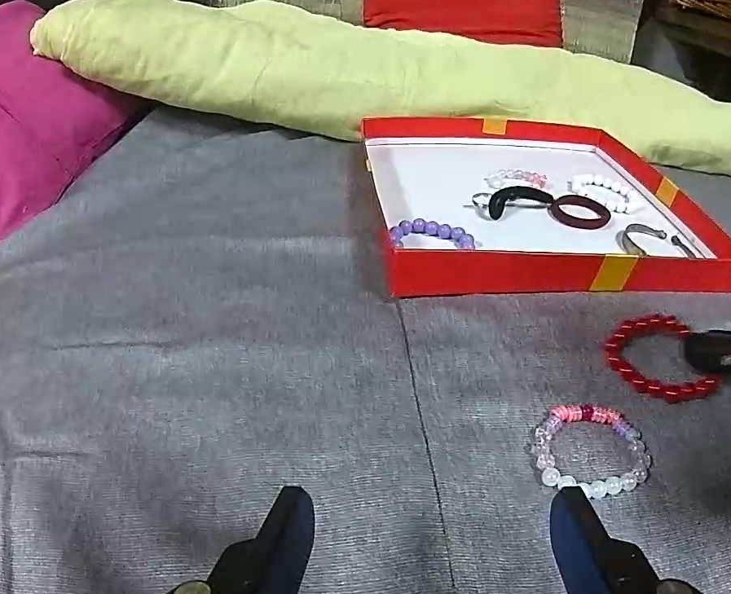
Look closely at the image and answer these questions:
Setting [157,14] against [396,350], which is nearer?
[396,350]

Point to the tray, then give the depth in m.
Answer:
(560, 275), 0.277 m

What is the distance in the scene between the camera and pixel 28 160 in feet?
1.30

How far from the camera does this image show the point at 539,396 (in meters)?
0.22

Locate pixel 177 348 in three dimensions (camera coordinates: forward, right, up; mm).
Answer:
(247, -99, -24)

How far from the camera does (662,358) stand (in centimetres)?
23.8

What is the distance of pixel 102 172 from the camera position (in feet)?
1.48

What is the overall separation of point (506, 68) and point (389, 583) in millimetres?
544

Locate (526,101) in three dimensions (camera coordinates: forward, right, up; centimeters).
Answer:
(51.3, 17.2, 22.5)

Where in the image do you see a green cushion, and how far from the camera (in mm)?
(348, 71), 473 mm

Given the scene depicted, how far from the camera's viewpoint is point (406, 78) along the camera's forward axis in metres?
0.49

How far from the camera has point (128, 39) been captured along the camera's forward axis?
1.400 ft

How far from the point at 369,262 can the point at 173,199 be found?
0.19m

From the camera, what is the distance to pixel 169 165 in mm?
456

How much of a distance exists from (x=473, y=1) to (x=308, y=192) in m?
0.74

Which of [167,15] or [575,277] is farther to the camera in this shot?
[167,15]

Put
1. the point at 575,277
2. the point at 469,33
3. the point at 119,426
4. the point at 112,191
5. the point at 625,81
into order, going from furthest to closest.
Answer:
the point at 469,33
the point at 625,81
the point at 112,191
the point at 575,277
the point at 119,426

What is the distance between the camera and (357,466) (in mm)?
192

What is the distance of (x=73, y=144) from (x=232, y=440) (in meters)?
0.42
